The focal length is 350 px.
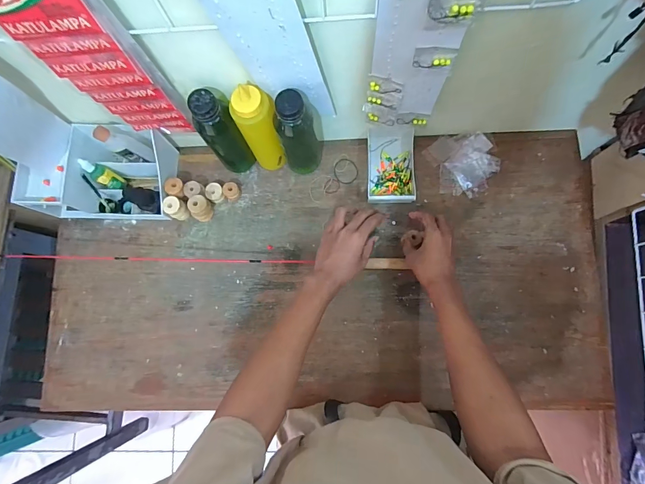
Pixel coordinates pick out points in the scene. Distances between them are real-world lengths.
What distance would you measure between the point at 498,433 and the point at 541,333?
0.304 m

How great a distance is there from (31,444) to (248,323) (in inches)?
43.57

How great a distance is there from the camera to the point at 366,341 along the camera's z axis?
0.605m

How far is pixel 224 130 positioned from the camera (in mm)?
559

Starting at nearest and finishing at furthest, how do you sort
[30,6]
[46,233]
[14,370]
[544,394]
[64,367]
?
[30,6], [544,394], [64,367], [46,233], [14,370]

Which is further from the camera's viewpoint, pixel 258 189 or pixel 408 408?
pixel 258 189

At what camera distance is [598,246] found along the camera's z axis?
0.701 meters

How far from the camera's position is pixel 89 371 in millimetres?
628

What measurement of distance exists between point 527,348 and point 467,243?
206 mm

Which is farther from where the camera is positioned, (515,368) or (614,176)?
(614,176)

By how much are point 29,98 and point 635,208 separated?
0.983m

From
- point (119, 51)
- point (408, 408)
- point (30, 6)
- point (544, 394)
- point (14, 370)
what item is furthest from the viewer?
point (14, 370)

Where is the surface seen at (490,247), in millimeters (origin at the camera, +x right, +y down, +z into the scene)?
(302, 12, 619)

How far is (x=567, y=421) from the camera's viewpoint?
72.6 cm

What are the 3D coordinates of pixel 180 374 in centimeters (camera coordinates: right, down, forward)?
(-25.5, 24.0, 61.5)

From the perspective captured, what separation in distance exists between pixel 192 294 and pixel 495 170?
1.972 feet

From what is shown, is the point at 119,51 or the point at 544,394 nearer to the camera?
the point at 119,51

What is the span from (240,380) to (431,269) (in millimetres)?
304

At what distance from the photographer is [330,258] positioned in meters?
0.508

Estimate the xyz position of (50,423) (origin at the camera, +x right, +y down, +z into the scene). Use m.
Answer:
(-0.929, 0.625, 1.165)

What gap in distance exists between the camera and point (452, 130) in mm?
649

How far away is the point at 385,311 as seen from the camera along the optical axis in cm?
60.9

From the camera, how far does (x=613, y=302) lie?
654 mm
